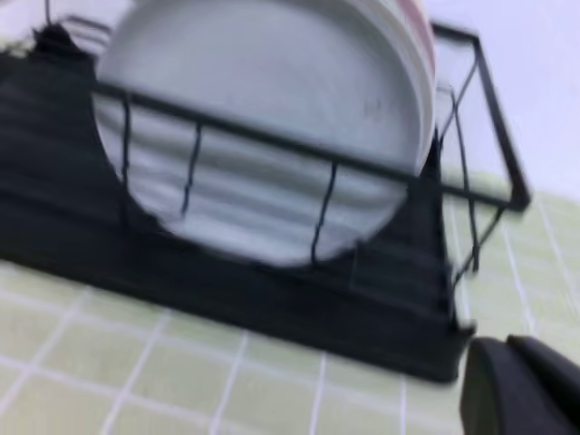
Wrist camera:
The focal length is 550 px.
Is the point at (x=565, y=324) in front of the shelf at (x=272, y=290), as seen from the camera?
nope
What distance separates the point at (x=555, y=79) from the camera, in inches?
20.2 in
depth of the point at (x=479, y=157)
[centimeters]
57.2 cm
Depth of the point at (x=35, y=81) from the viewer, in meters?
0.479 m
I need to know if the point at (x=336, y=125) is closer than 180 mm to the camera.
nope
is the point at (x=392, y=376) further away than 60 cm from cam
nope
